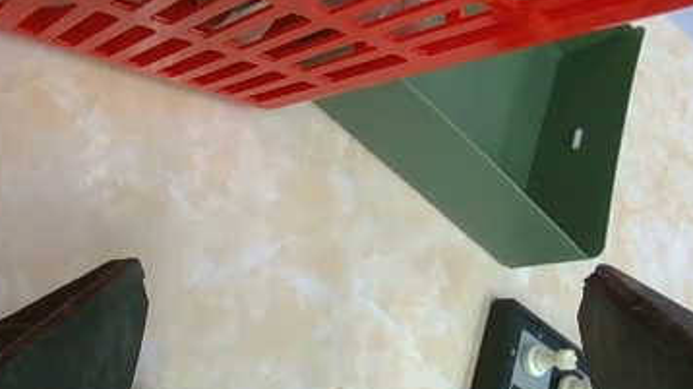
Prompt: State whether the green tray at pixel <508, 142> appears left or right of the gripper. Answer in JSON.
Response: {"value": "right"}

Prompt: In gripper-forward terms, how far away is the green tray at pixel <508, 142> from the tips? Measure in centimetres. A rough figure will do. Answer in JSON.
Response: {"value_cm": 26}

